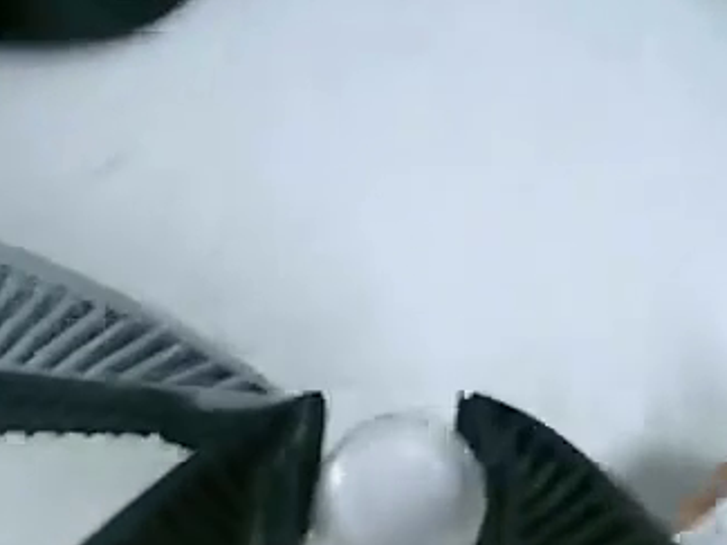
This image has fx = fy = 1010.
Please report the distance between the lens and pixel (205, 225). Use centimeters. It's 41.1 centimeters away.
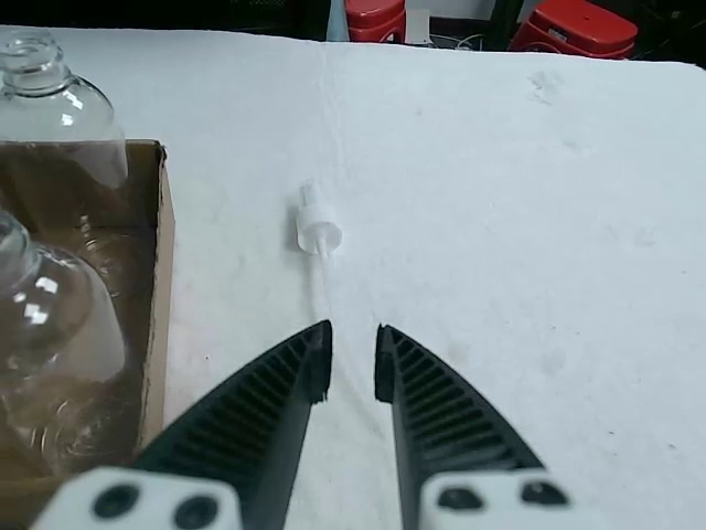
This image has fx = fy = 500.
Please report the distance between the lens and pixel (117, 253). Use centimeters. It's 26.3 centimeters away.
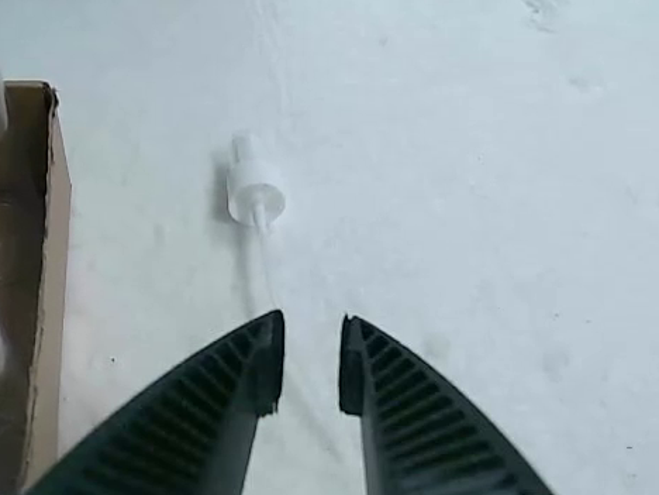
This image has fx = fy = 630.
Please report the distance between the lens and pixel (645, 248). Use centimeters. It's 30.9 centimeters away.
